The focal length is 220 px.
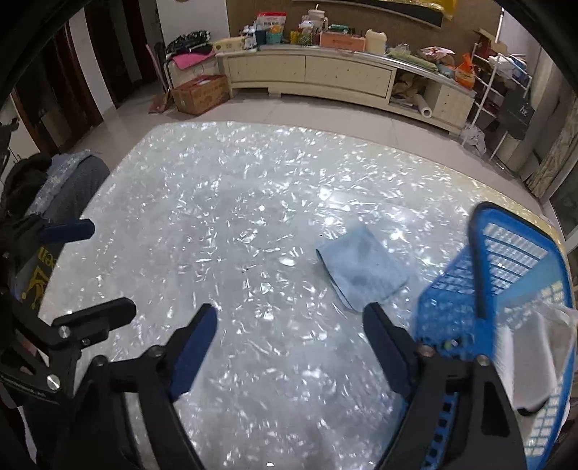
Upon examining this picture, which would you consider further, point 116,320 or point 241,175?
point 241,175

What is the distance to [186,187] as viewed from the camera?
0.308 m

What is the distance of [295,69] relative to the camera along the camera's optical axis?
1.095m

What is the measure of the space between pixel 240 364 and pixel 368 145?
0.387 metres

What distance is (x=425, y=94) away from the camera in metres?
1.134

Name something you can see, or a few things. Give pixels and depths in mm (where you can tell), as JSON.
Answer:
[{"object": "cluttered cream sideboard", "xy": [325, 74], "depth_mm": 1084}, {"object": "folded light-blue cloth", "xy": [362, 269], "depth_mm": 230}, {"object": "blue basket", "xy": [513, 274]}]

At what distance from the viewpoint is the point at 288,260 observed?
9.72 inches

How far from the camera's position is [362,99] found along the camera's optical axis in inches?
46.27

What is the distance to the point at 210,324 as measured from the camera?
0.334 ft

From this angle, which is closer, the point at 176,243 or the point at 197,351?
the point at 197,351

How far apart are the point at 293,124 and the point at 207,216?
1.081 m

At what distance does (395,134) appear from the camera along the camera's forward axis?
3.624 feet

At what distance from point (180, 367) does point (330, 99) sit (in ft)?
5.485

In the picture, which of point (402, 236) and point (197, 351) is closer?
point (197, 351)

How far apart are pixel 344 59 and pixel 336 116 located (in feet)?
1.318

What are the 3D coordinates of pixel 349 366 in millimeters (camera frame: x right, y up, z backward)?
(57, -118, -189)

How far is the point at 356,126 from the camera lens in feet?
3.700

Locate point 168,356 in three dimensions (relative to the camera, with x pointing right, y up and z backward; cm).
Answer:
(-4.6, -4.2, -6.7)
